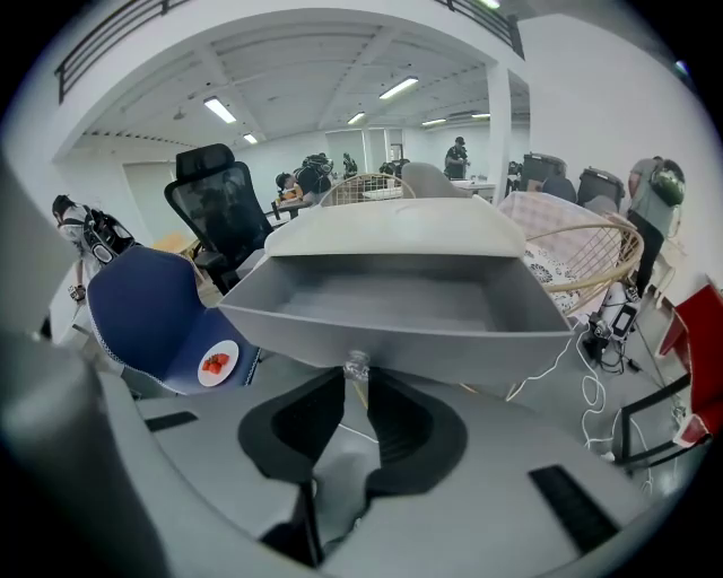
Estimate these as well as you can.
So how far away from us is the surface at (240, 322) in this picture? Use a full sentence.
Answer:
The distance between the camera and the surface at (240, 322) comes out to 125 millimeters.
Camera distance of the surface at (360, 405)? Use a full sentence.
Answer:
The camera sees the surface at (360, 405) at a depth of 646 millimeters.
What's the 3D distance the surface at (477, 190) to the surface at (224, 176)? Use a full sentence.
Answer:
The surface at (477, 190) and the surface at (224, 176) are 2747 millimeters apart.
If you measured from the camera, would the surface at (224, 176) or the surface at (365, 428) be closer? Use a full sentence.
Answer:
Of the two, the surface at (224, 176) and the surface at (365, 428), the one nearest the camera is the surface at (365, 428).
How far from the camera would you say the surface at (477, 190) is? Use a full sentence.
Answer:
The camera sees the surface at (477, 190) at a depth of 1886 millimeters.
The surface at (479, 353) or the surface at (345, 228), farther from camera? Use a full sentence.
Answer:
Looking at the surface at (479, 353) and the surface at (345, 228), the one further back is the surface at (345, 228).
